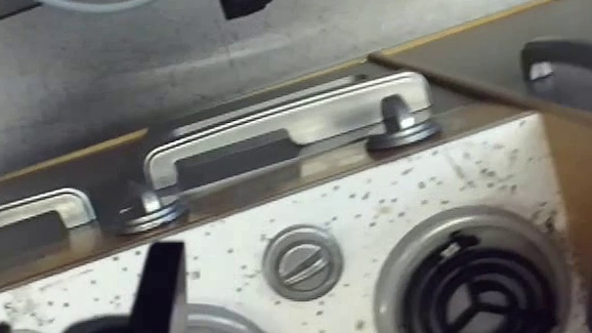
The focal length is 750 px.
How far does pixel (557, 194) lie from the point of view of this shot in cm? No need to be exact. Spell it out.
Fifty-one centimetres
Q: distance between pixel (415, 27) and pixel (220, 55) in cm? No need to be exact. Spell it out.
Twenty-six centimetres
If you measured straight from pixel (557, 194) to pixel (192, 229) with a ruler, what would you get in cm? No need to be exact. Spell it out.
Twenty-five centimetres
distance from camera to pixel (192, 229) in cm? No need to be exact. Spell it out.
Fifty centimetres
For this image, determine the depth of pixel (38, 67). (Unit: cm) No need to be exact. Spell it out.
One hundred one centimetres
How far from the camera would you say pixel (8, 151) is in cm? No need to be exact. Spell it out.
One hundred two centimetres
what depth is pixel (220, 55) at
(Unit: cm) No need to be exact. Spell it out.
One hundred one centimetres
